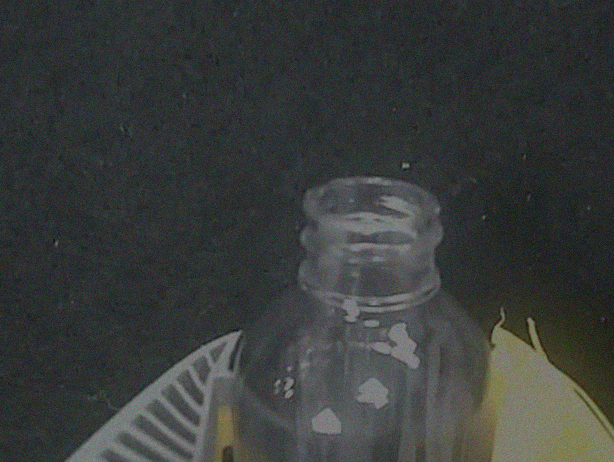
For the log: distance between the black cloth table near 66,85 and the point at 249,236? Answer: About 5.8 centimeters, straight-line.
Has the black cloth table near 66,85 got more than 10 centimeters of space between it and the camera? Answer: yes
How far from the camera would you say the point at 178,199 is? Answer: Roughly 17.4 centimeters from the viewpoint.
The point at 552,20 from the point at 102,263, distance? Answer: Looks like 12.3 centimeters.
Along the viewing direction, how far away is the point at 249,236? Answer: 17.1 centimeters.
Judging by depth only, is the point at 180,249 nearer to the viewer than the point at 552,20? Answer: no
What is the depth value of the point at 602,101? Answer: I'd say 15.1 centimeters.
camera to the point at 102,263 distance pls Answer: Approximately 18.0 centimeters.
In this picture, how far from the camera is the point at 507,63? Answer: Approximately 15.3 centimeters.
